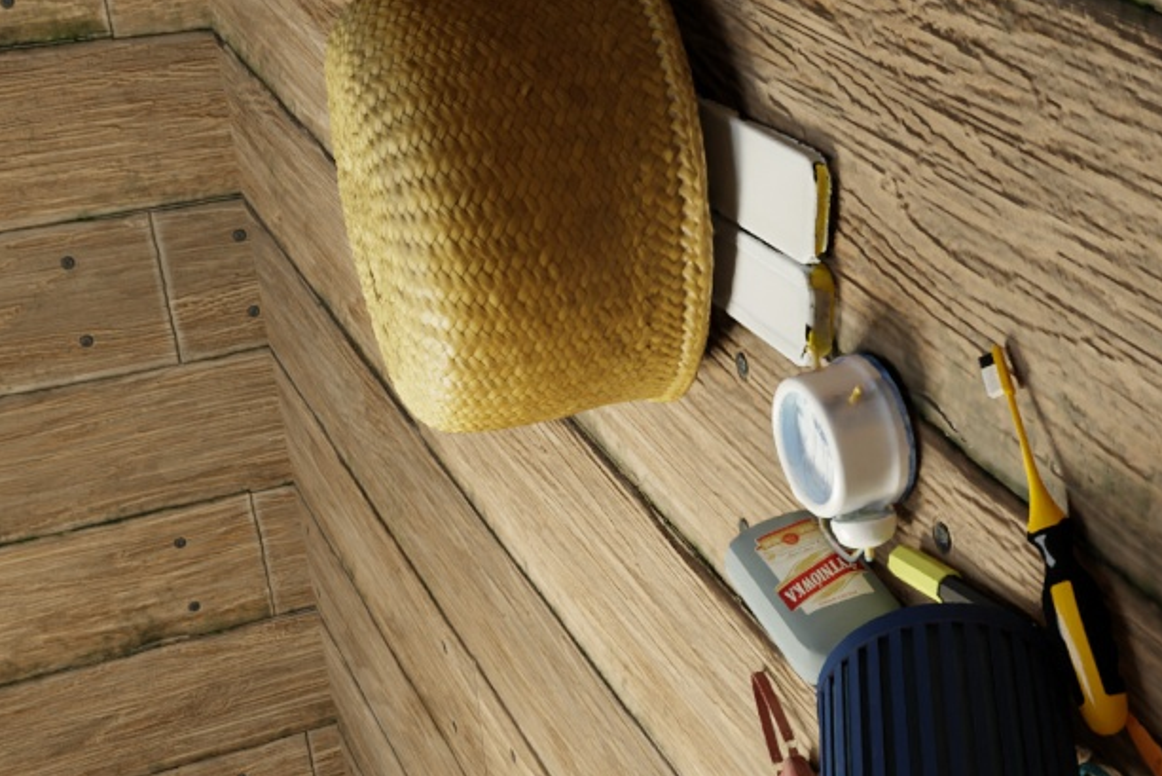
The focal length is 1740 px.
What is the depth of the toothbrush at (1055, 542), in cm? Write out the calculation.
Edges: (986, 352), (1118, 733)
Actual size across the line of sight ≈ 19.3 cm
Size in pixels = sqrt((1118 - 986)^2 + (733 - 352)^2) = 403 px
Distance from the camera = focal length * actual size / size in pixels = 1740 * 19.3 / 403 = 83.3 cm
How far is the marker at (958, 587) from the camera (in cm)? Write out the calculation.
Edges: (901, 543), (1021, 617)
Actual size across the line of sight ≈ 7.6 cm
Size in pixels = sqrt((1021 - 901)^2 + (617 - 543)^2) = 141 px
Distance from the camera = focal length * actual size / size in pixels = 1740 * 7.6 / 141 = 93.8 cm
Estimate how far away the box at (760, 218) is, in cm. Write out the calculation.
Edges: (700, 101), (821, 364)
Actual size across the line of sight ≈ 17.6 cm
Size in pixels = sqrt((821 - 700)^2 + (364 - 101)^2) = 289 px
Distance from the camera = focal length * actual size / size in pixels = 1740 * 17.6 / 289 = 106.0 cm
